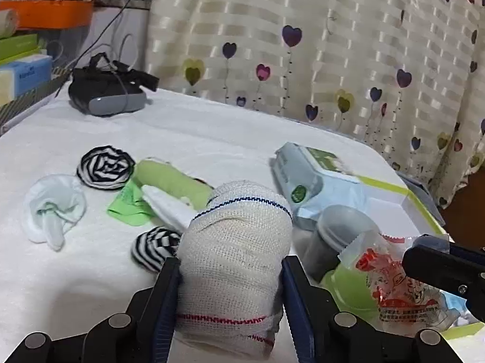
What does the white cloth at (x=233, y=247) measure across?
39 mm
Which is closer to the camera if you compare the white cloth at (x=233, y=247) and the round container at (x=341, y=223)?
the white cloth
